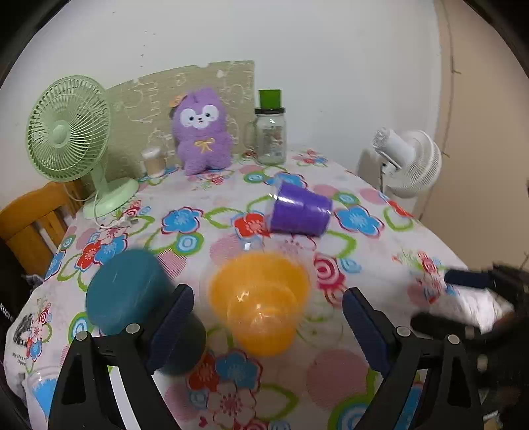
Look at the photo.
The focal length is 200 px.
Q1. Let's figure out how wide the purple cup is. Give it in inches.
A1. ~2.9 inches

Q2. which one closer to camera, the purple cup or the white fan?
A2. the purple cup

